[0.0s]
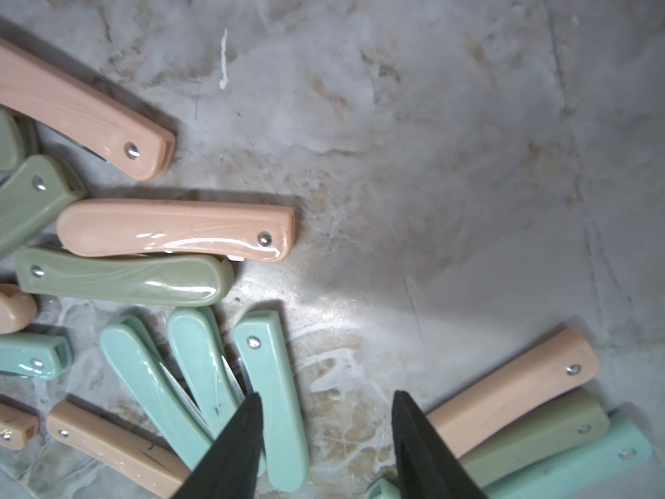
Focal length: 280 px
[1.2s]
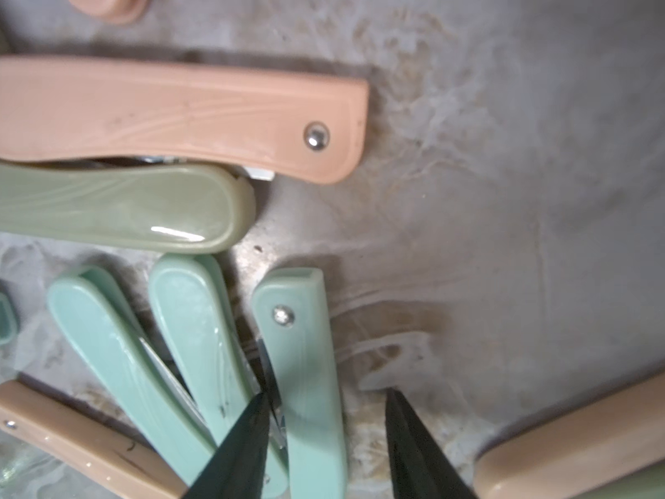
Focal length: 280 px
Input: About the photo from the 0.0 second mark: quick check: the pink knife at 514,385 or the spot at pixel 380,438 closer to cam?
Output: The pink knife at 514,385
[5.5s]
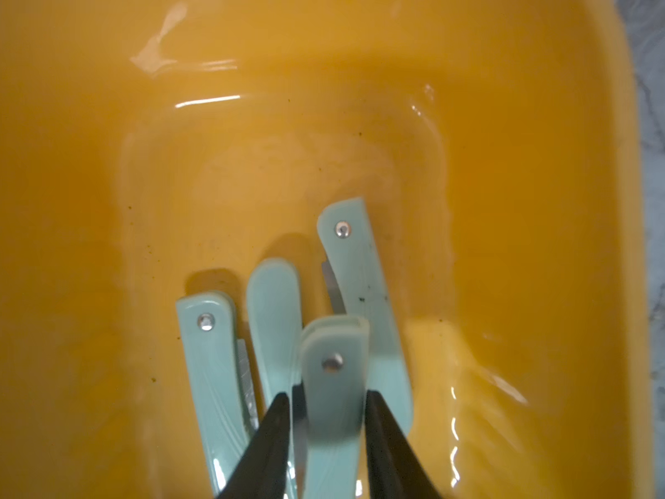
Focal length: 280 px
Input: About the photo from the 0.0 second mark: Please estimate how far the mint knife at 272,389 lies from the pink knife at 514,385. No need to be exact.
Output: 11 cm
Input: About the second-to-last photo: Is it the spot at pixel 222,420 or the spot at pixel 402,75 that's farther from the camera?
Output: The spot at pixel 222,420
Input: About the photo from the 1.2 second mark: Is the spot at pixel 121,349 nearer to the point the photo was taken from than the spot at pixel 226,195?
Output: Nope
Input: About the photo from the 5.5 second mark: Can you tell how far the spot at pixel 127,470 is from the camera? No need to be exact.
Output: 11 cm
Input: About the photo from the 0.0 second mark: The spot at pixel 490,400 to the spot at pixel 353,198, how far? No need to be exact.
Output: 10 cm
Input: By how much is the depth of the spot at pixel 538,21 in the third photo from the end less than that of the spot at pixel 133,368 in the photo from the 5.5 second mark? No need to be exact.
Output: 2 cm
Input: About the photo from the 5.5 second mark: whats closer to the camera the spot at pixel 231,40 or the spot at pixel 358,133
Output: The spot at pixel 231,40
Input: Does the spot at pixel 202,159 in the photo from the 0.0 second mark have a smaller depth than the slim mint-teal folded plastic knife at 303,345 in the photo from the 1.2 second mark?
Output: Nope
